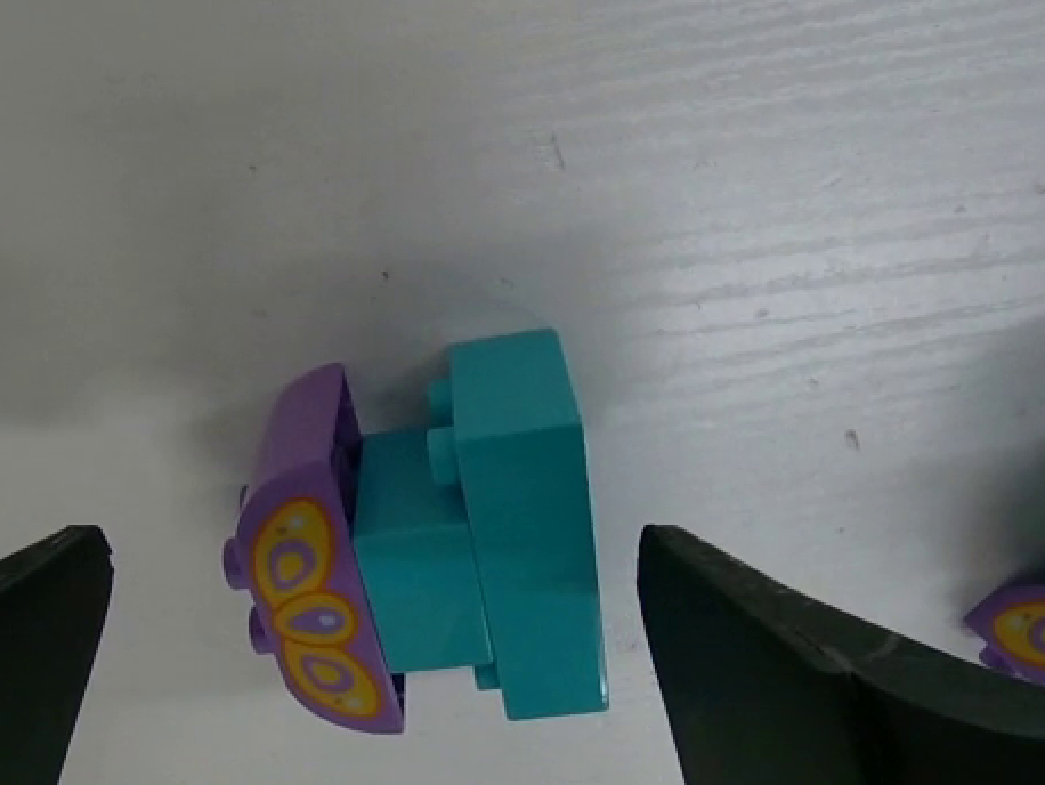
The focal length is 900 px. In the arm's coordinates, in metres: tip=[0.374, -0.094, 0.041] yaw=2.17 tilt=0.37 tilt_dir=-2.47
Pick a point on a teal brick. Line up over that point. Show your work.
Teal brick: pixel (411, 535)
Going straight down, the gripper lands at: (366, 543)
Gap right in the picture ~ 0.007 m
Gap up in the picture ~ 0.007 m
Picture right, in the arm's axes = (cos(yaw), sin(yaw)) = (cos(2.17), sin(2.17)) = (-0.564, 0.826)
Picture up, in the arm's axes = (-sin(yaw), cos(yaw)) = (-0.826, -0.564)
Move = gap right * picture right + gap up * picture up = 0.007 * (-0.564, 0.826) + 0.007 * (-0.826, -0.564) = (-0.010, 0.002) m
Goal = tip + move = (0.374, -0.094) + (-0.010, 0.002) = (0.364, -0.092) m
Length of the move = sqrt((-0.010)**2 + 0.002**2) = 0.010 m
Lined up to begin with (within 0.02 m)? 0.010 < 0.02, so yes
